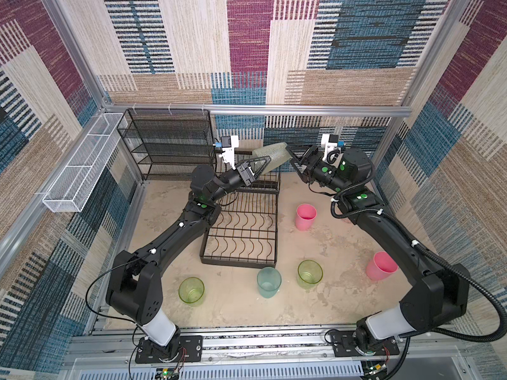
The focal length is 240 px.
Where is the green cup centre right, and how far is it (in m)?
(310, 272), 0.897 m
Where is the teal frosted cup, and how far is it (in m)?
(269, 281), 0.862 m
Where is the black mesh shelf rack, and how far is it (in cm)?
(167, 144), 112.8 cm
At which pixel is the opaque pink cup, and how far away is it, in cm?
(304, 218), 94.3 cm
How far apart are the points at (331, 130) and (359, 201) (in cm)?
62.1
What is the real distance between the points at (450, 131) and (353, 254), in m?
0.531
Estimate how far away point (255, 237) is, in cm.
98.0
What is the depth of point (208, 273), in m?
0.907
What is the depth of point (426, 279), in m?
0.422
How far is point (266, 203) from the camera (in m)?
1.097
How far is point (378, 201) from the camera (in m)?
0.575
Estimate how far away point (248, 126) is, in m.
1.068
